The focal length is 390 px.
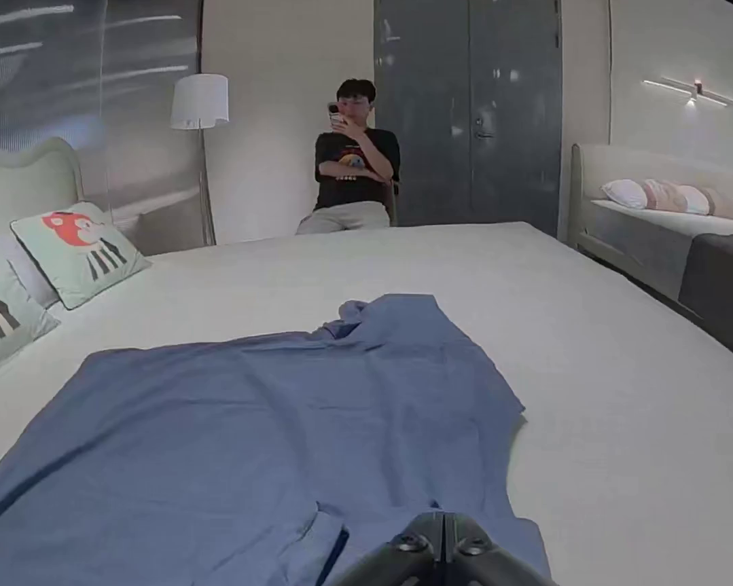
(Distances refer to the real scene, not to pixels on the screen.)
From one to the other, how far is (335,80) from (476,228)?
2055 millimetres

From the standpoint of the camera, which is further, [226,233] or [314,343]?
[226,233]

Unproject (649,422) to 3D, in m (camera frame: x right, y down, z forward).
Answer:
(0.275, 0.123, 0.293)

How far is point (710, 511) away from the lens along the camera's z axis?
17.9 cm

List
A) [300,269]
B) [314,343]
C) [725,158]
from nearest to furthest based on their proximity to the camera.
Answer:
[314,343] → [300,269] → [725,158]

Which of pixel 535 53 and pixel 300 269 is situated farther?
pixel 535 53

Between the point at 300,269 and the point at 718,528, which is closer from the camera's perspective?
the point at 718,528

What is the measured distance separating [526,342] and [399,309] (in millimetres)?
199

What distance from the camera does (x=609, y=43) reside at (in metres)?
2.352

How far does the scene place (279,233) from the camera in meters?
3.054

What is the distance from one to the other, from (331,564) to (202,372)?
35.4 centimetres

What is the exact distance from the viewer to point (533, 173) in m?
2.811

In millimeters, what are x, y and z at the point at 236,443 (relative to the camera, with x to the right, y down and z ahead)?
(-133, 140, 352)

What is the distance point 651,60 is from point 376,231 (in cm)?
306.0

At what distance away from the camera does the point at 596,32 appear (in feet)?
7.694

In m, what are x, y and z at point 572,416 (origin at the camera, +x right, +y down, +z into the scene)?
(0.200, 0.120, 0.327)

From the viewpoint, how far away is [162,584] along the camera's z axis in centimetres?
20.5

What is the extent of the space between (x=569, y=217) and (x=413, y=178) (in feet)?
4.340

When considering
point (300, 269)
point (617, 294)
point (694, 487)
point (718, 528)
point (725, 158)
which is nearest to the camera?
point (718, 528)

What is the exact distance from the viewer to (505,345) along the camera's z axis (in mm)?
481

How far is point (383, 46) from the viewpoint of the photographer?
2.616 meters

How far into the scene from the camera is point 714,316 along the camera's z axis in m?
1.181

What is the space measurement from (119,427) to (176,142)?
105.69 inches
